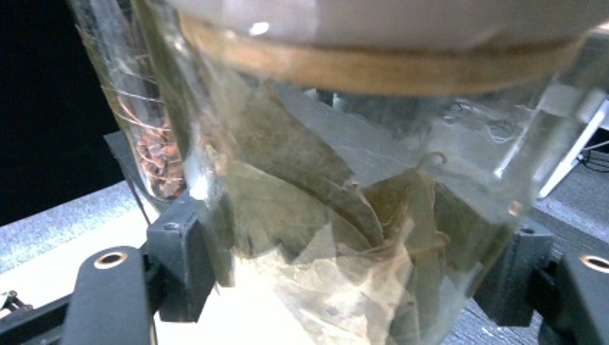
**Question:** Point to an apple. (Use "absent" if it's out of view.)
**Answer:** absent

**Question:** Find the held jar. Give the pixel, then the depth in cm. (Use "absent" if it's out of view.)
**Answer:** (154, 151), 20cm

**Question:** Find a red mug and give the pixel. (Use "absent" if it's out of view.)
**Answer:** absent

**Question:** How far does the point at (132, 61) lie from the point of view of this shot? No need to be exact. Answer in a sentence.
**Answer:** Looking through the camera, the point at (132, 61) is about 16cm away.

